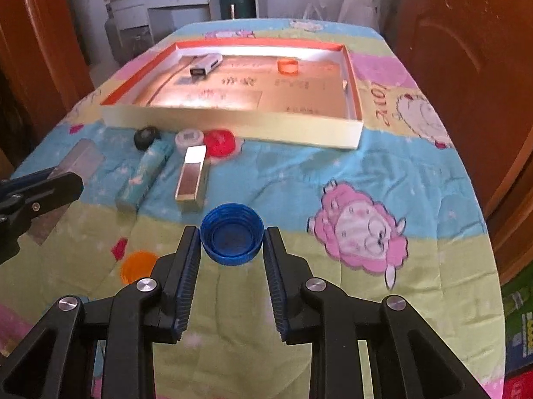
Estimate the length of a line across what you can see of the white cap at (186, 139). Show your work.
Actual span ≈ 2.8 cm
Edges: (175, 143), (203, 134)
Apparent span = √((203 - 175)² + (143 - 134)²) = 29 px
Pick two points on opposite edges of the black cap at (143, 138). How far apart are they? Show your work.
Actual span ≈ 3.0 cm
Edges: (135, 145), (156, 127)
Apparent span = √((156 - 135)² + (145 - 127)²) = 28 px
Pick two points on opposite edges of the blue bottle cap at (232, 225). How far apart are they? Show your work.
Actual span ≈ 3.1 cm
Edges: (225, 265), (236, 203)
Apparent span = √((236 - 225)² + (265 - 203)²) = 63 px
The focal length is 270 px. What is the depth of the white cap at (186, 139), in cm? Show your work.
Distance = focal length · actual span / apparent span = 270 · 2.8 / 29 = 26.1 cm
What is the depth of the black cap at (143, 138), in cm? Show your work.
Distance = focal length · actual span / apparent span = 270 · 3.0 / 28 = 28.9 cm
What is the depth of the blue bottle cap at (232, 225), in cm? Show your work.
Distance = focal length · actual span / apparent span = 270 · 3.1 / 63 = 13.3 cm
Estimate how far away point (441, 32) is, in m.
0.538
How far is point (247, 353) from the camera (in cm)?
12.6
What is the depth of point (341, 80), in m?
0.332
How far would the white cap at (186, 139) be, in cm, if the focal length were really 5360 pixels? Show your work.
Distance = focal length · actual span / apparent span = 5360 · 2.8 / 29 = 517.5 cm
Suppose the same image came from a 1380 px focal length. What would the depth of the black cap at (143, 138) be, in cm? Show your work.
Distance = focal length · actual span / apparent span = 1380 · 3.0 / 28 = 147.9 cm
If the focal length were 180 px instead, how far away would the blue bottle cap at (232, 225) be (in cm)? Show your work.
Distance = focal length · actual span / apparent span = 180 · 3.1 / 63 = 8.9 cm
